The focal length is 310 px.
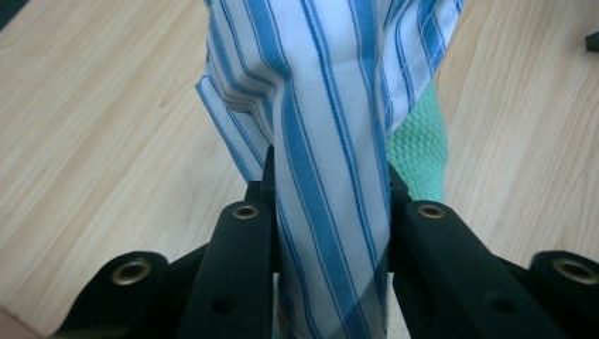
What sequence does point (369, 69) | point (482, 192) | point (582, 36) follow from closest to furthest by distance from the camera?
1. point (369, 69)
2. point (482, 192)
3. point (582, 36)

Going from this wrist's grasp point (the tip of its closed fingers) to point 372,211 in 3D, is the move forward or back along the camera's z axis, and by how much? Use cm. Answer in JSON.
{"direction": "back", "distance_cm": 3.9}

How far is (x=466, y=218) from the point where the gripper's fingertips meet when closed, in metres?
0.14

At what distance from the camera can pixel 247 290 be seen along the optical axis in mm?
54

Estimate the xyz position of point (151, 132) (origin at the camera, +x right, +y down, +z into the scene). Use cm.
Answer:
(-11.5, -2.9, 23.9)

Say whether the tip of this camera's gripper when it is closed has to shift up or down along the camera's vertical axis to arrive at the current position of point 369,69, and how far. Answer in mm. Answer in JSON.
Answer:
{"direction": "up", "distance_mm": 24}

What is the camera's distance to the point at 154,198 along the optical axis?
0.22m

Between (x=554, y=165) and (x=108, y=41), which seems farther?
(x=108, y=41)

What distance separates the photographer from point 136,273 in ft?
0.20

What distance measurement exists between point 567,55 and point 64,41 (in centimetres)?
41.4

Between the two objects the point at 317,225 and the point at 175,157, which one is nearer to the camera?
the point at 317,225

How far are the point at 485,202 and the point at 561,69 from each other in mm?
124

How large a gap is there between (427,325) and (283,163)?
1.86 inches

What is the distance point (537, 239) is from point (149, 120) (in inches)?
11.43

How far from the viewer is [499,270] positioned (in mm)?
57

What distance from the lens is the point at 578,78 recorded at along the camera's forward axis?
0.751 feet

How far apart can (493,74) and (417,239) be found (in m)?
0.22

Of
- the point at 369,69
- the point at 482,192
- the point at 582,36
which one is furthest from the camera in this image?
the point at 582,36

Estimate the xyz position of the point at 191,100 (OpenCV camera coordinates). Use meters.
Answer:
(-0.086, -0.055, 0.243)

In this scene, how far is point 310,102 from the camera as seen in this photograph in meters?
0.07

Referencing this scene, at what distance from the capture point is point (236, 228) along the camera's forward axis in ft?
0.23

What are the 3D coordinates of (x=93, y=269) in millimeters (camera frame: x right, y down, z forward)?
(-144, 70, 213)

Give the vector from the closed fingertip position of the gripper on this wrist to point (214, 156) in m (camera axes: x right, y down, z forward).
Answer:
(-0.074, -0.012, 0.118)

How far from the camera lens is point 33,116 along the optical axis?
0.818 feet

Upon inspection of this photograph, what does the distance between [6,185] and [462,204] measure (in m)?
0.34

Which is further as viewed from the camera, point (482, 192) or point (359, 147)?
point (482, 192)

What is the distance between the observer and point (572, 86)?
22.7cm
